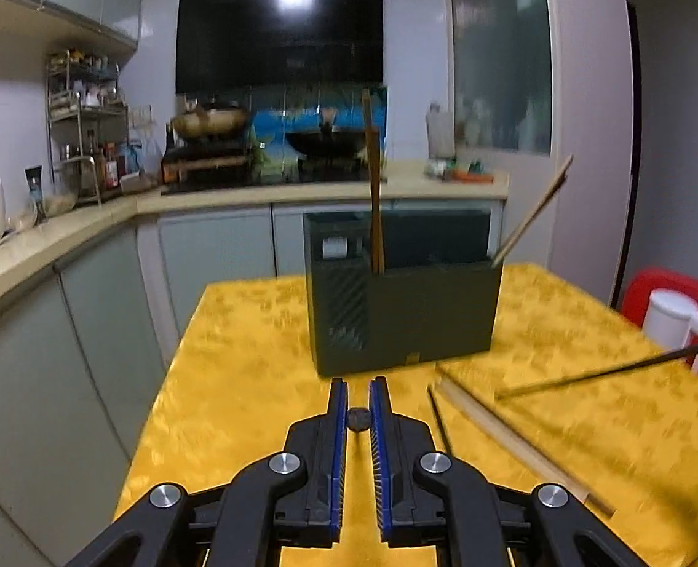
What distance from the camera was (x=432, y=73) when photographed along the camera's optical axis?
59.08 inches

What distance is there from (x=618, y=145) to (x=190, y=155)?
4.407 ft

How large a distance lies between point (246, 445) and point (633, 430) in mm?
374

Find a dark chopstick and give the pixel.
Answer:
(358,419)

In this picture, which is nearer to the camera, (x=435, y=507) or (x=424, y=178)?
(x=435, y=507)

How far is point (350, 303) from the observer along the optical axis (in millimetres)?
370

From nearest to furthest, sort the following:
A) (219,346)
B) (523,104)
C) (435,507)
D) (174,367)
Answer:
1. (435,507)
2. (174,367)
3. (219,346)
4. (523,104)

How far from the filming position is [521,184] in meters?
1.072

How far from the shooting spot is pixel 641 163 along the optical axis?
1741mm

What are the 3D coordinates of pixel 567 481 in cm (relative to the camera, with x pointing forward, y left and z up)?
(23.5, -17.5, -15.6)

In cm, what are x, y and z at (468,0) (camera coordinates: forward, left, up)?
(119.6, -48.8, 118.3)

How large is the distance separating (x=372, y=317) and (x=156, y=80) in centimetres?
161.1

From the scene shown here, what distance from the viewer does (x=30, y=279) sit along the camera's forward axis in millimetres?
533

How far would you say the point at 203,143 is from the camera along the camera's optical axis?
1.185 metres

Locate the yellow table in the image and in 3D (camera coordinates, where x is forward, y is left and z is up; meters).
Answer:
(243,382), at (0.388, 0.113, -0.106)

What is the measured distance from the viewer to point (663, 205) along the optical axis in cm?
162.8

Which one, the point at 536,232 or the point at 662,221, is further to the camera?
the point at 662,221

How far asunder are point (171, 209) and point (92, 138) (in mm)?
522

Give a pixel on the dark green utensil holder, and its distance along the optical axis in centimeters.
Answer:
[403,315], 38.7 centimeters

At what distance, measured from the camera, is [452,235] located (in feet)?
1.363
